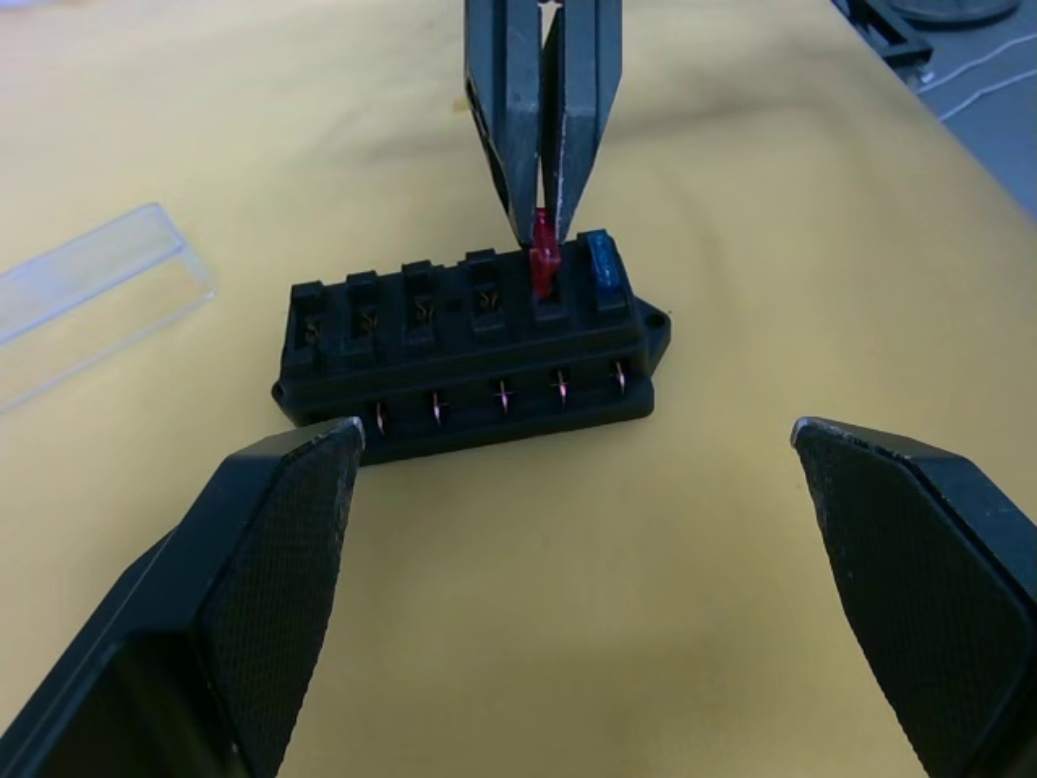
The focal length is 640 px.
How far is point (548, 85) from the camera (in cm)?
14.2
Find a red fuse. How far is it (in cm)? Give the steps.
Location: (543, 268)
Edges: (544, 208), (544, 299)
Span in pixels = 299 - 208 = 91 px
Real span ≈ 2.1 cm
Depth = focal length · real span / span in pixels = 640 · 2.1 / 91 = 14.8 cm
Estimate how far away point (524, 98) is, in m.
0.131
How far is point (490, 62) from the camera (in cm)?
13.4
